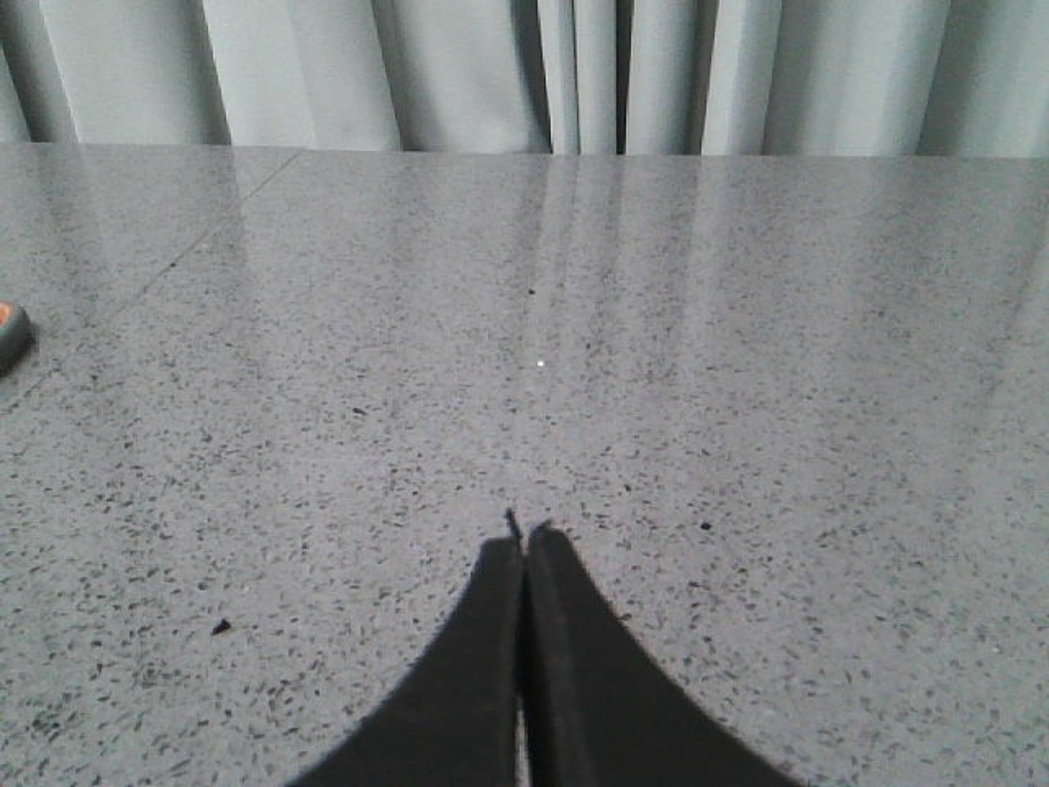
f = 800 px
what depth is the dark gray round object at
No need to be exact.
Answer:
0.32 meters.
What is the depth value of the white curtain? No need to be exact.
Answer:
0.60 meters.
